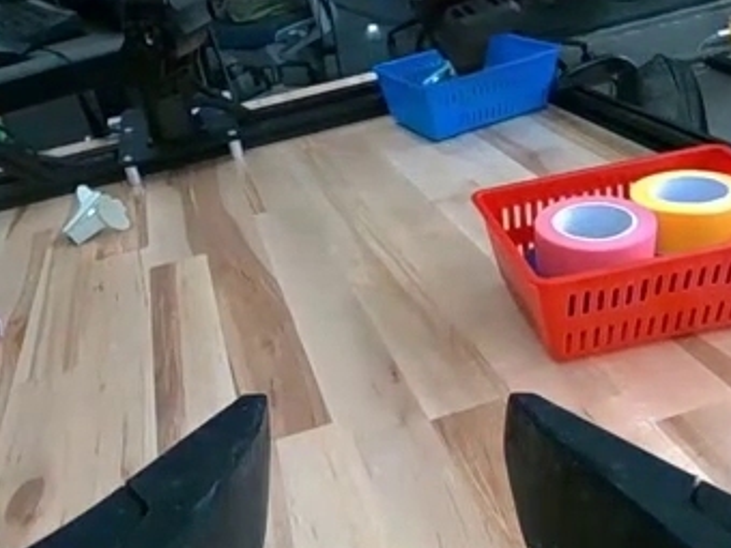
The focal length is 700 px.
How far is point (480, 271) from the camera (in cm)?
44.5
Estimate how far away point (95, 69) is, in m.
1.05
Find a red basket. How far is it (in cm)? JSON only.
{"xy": [603, 310], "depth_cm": 33.8}
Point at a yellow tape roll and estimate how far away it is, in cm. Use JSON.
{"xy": [697, 200], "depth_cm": 37.4}
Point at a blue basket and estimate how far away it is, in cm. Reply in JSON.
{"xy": [454, 106], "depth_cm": 65.2}
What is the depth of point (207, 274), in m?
0.51
